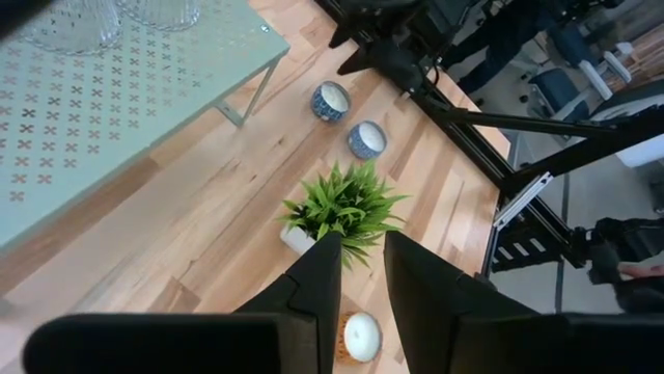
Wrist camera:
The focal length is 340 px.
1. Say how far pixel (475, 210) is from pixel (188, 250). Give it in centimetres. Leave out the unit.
56.1
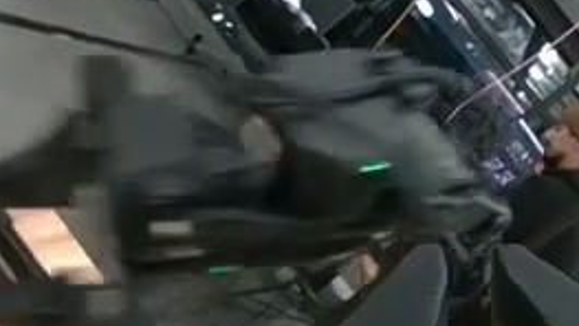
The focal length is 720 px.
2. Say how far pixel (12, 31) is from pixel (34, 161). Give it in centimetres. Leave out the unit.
320.3
